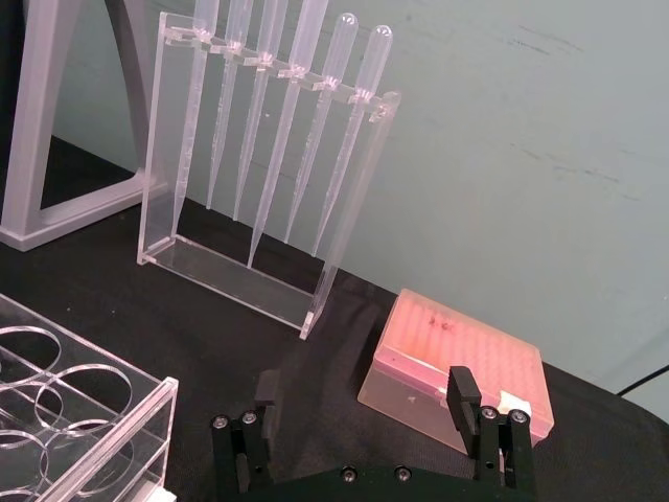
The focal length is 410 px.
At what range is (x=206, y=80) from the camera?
0.728 m

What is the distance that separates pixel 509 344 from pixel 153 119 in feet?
1.013

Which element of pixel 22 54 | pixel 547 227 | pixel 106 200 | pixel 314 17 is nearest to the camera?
pixel 314 17

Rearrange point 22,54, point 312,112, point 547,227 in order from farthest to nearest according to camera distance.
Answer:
point 312,112 → point 547,227 → point 22,54

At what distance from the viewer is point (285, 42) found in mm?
657

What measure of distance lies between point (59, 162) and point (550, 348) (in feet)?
2.542

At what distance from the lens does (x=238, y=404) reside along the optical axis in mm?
259

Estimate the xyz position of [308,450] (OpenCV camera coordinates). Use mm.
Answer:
(-15, 121, 249)

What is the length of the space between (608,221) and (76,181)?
2.251 feet

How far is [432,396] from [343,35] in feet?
0.758

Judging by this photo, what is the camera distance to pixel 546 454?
0.999 ft

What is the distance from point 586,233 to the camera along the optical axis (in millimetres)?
603

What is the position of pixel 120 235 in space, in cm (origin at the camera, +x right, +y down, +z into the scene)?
(-18.7, -1.4, 36.0)

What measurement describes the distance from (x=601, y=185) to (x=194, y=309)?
0.559 metres

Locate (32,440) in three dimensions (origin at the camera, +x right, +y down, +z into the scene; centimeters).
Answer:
(-14.9, 9.4, 20.2)

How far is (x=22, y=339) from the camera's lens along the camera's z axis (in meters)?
0.247

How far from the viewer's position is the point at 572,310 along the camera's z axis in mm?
664

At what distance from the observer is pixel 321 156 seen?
716mm

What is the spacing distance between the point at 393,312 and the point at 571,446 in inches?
7.01

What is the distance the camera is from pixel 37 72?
278 millimetres

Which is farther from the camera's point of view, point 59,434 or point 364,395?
point 364,395

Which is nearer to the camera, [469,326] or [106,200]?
[469,326]
